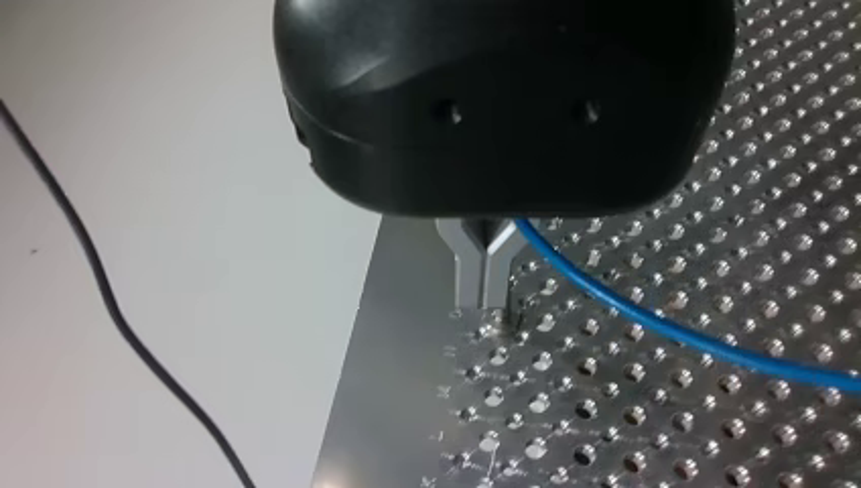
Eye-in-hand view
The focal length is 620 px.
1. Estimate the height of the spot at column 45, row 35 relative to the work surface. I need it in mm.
It's 0 millimeters up.
